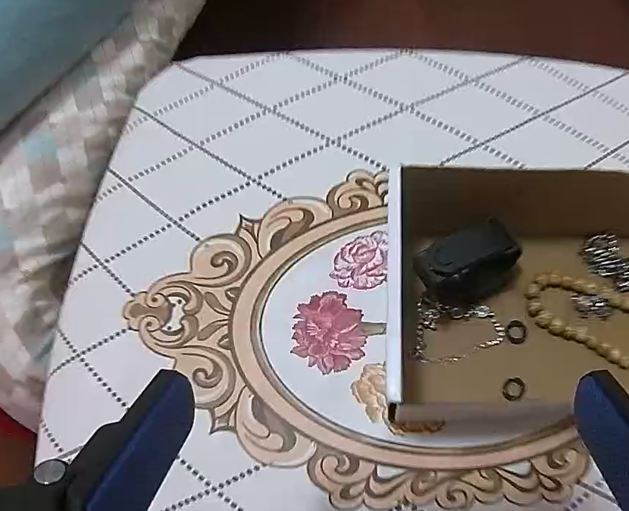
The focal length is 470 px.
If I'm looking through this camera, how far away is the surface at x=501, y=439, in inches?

approx. 8.6 inches

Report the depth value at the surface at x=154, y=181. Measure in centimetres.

approx. 32.6 centimetres

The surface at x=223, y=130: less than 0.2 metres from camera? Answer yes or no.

no

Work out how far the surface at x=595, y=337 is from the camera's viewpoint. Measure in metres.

approx. 0.232 metres

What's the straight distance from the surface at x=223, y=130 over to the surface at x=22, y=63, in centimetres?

approx. 19.2 centimetres

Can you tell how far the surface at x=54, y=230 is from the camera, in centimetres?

approx. 33.9 centimetres

